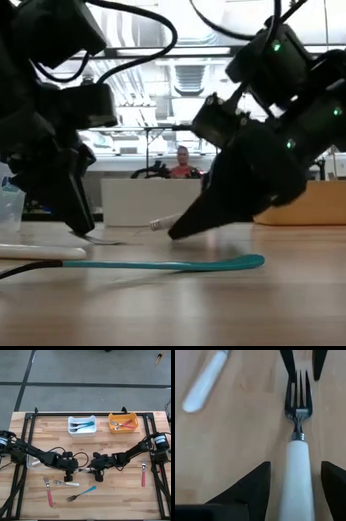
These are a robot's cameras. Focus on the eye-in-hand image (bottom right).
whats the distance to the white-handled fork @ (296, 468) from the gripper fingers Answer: 14 millimeters
